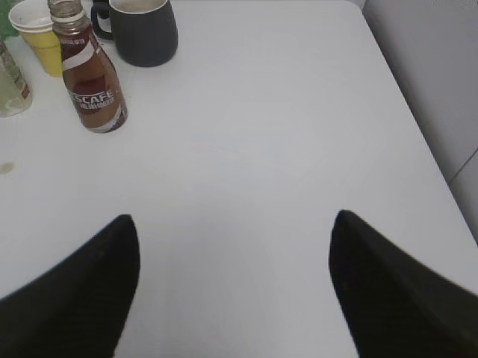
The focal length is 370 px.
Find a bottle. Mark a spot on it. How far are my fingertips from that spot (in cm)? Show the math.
Where the fingertips would meet: pixel (237, 242), depth: about 12.1 cm
Bottle: pixel (90, 77), depth: about 38.0 cm
Forward = object depth - fingertip depth = 38.0 - 12.1 = 25.9 cm
Right of the fingertips: about -15.3 cm
Down from the fingertips: about -11.6 cm
Straight-line distance = sqrt(forward^2 + right^2 + down^2) = sqrt(25.9^2 + (-15.3)^2 + (-11.6)^2) = 32.2 cm
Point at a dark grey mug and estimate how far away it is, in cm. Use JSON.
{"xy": [143, 33], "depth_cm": 48.0}
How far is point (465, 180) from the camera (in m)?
0.42
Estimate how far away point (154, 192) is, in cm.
39.5
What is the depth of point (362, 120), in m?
0.47
